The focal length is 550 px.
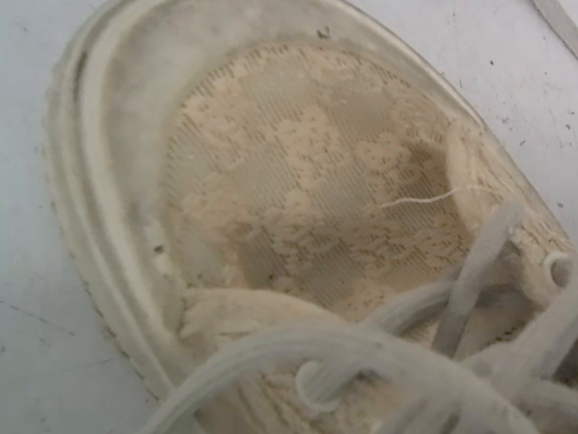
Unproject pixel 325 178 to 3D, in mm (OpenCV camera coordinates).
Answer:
(10, -9, 138)

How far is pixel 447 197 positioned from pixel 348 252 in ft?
0.093

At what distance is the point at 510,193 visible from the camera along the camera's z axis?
13.1 centimetres

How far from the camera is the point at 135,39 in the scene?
12.9 cm

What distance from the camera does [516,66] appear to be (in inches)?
7.09

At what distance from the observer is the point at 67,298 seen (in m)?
0.154

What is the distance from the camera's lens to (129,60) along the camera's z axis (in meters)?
0.128

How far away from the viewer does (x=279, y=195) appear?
0.444 feet

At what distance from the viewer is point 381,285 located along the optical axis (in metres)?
0.138

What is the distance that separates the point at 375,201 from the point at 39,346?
8.1 cm

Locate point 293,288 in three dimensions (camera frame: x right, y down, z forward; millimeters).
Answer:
(2, 16, 138)

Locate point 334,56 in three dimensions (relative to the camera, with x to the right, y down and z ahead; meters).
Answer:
(0.012, -0.037, 0.142)

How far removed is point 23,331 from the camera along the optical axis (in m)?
0.151

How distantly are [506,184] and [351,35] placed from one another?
5.4cm

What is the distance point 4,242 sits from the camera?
0.157 m

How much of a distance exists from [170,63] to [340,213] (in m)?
0.047
